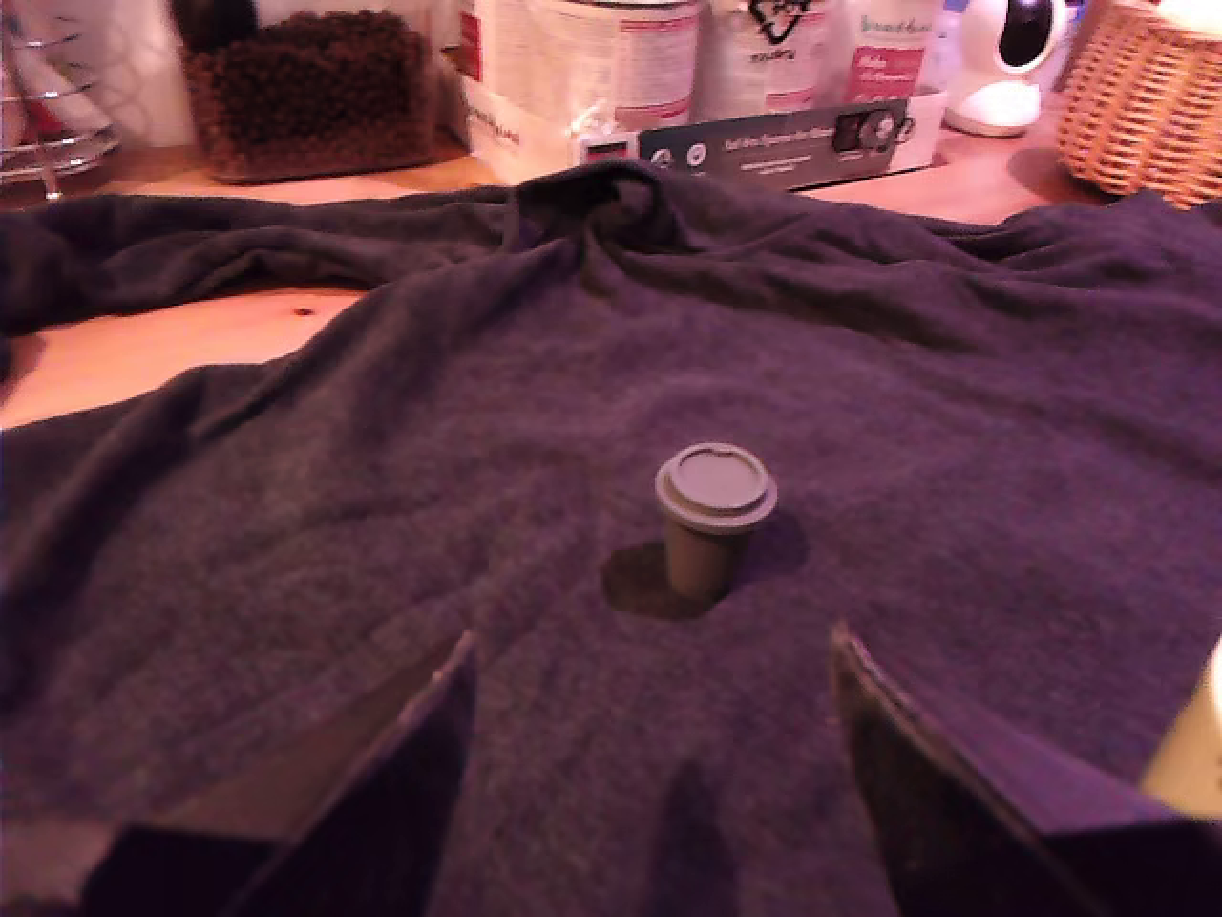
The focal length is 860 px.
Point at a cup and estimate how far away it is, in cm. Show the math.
Position in the image: (715, 488)
Endpoints: (667, 574), (739, 448)
Span in the image = sqrt((739 - 667)^2 + (574 - 448)^2) = 145 px
Real span ≈ 4.5 cm
Distance = focal length * real span / span in the image = 860 * 4.5 / 145 = 26.7 cm
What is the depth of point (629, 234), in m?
0.433
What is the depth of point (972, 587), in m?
0.277
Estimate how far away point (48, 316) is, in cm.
37.0
